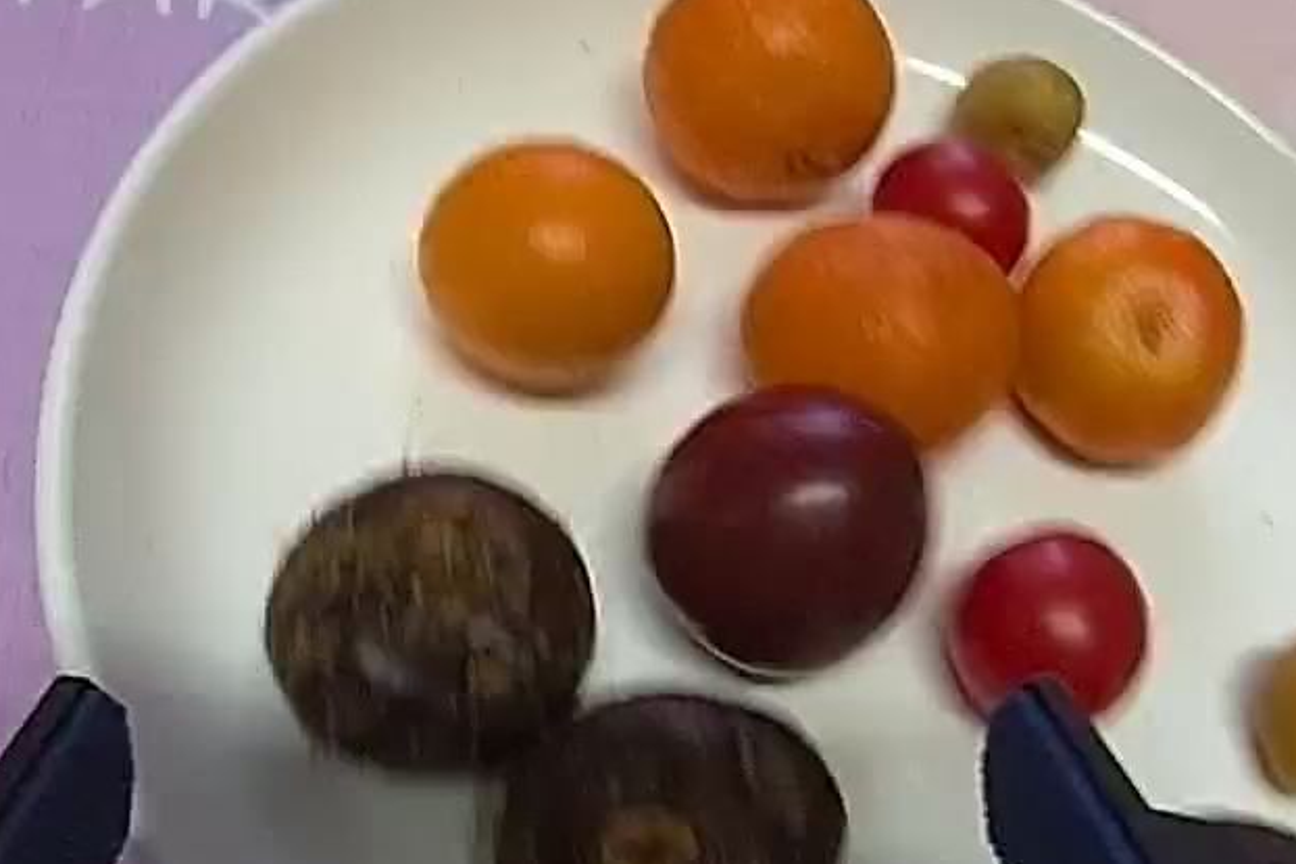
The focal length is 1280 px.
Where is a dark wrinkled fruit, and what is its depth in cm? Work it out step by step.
Location: (428, 625)
Endpoints: (265, 620), (594, 620)
Apparent span = 594 - 265 = 329 px
True span: about 4.2 cm
Depth = focal length * true span / apparent span = 1280 * 4.2 / 329 = 16.3 cm
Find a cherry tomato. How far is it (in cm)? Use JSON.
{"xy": [1053, 606], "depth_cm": 16.8}
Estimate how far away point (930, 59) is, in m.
0.259
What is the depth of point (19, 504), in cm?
18.2
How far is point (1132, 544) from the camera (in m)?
0.209
